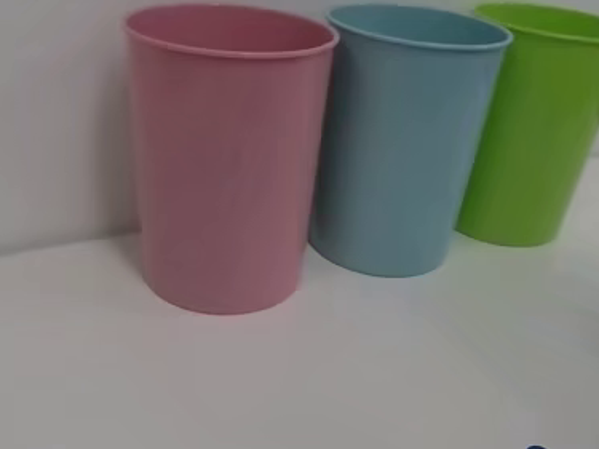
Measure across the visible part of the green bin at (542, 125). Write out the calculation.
Physical span ≈ 25.9 cm
Edge pixels: (536, 245), (556, 6)
Apparent span = √((556 − 536)² + (245 − 6)²) = 240 px
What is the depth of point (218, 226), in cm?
50.1
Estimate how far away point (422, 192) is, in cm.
57.4
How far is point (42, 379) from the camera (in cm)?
46.7
